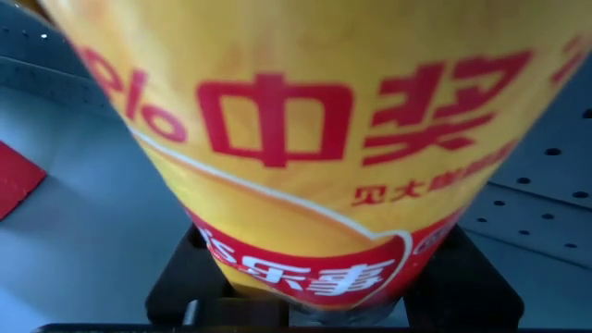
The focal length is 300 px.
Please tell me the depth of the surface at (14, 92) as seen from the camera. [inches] 14.9
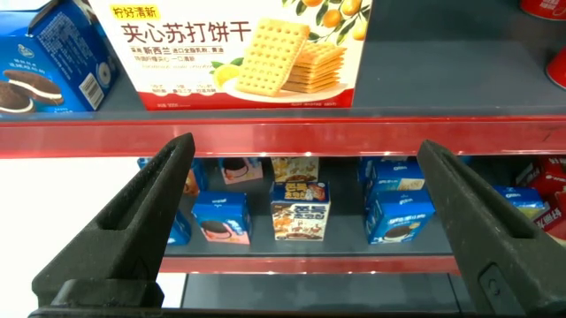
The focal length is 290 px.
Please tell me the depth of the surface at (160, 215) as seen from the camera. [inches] 3.8
